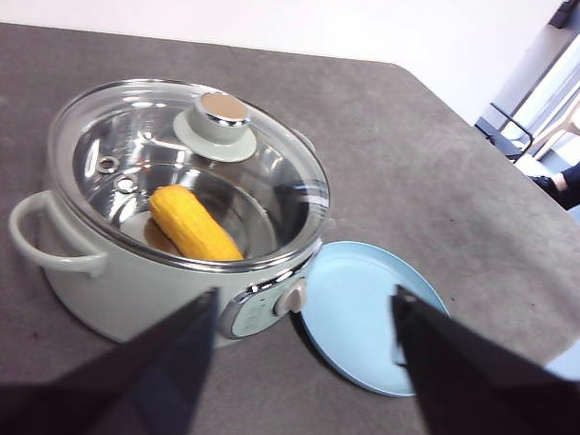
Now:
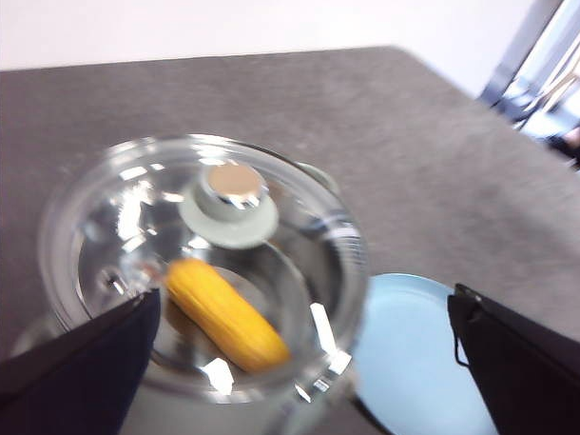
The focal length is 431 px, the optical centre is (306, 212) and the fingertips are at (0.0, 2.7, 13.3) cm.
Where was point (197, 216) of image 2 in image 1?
[186, 132]
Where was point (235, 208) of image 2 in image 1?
[220, 125]
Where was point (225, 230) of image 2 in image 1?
[209, 145]
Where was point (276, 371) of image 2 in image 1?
[233, 262]
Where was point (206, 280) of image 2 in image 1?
[187, 201]
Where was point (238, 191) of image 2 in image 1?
[226, 115]
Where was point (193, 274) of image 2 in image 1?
[176, 195]
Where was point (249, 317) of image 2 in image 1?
[219, 235]
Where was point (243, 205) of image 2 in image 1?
[228, 123]
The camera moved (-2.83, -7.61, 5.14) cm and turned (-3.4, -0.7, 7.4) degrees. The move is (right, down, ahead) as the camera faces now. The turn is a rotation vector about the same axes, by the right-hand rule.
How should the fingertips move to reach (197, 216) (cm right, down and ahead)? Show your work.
Same point in image 1: (186, 132)
Lens distortion: small
Without the rotation = (186, 132) rotated by (3.4, 0.7, -7.4) degrees = (179, 122)
Disparity in y = 122 − 216 = -94 px
Pixels from centre = 122 − 212 = -90 px
Depth = (focal length × move down − pixels from centre × move ahead) ÷ disparity = (431 × (-7.61) − (-90) × 5.14) ÷ (-94) = (-3279.91 − (-462.6)) ÷ (-94) = -2817.31 ÷ (-94) = 30.0 cm
Right of the camera = (x − centre x) × depth ÷ focal length = (197 − 306) × 30.0 ÷ 431 = -7.6 cm
Down from the camera = (y − centre y) × depth ÷ focal length = (216 − 212) × 30.0 ÷ 431 = 0.3 cm
Offset = (right, down, depth) − fingertips = (-7.6, 0.3, 30.0) − (0.0, 2.7, 13.3) = (-7.6, -2.4, 16.7) cm
If I closed now, would that point be between the fingertips? no
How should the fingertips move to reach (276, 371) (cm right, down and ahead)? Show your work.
Same point in image 1: (233, 262)
Lens distortion: small
Without the rotation = (233, 262) rotated by (3.4, 0.7, -7.4) degrees = (244, 245)
Disparity in y = 245 − 371 = -126 px
Pixels from centre = 245 − 212 = 33 px
Depth = (focal length × move down − pixels from centre × move ahead) ÷ disparity = (431 × (-7.61) − 33 × 5.14) ÷ (-126) = (-3279.91 − 169.62) ÷ (-126) = -3449.53 ÷ (-126) = 27.4 cm
Right of the camera = (x − centre x) × depth ÷ focal length = (276 − 306) × 27.4 ÷ 431 = -1.9 cm
Down from the camera = (y − centre y) × depth ÷ focal length = (371 − 212) × 27.4 ÷ 431 = 10.1 cm
Offset = (right, down, depth) − fingertips = (-1.9, 10.1, 27.4) − (0.0, 2.7, 13.3) = (-1.9, 7.4, 14.1) cm
If I closed now, would that point be between the fingertips? no
